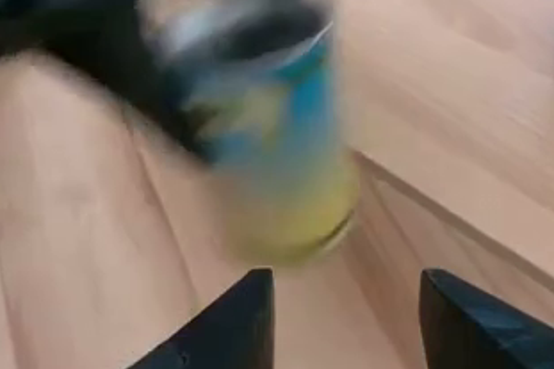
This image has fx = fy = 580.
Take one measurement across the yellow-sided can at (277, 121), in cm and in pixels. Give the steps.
Real size ≈ 5.3 cm
Opposite edges: (206, 148), (335, 101)
Size in pixels = sqrt((335 - 206)^2 + (148 - 101)^2) = 137 px
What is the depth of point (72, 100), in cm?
57.2
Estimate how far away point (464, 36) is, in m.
0.369
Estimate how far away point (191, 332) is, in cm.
7.7
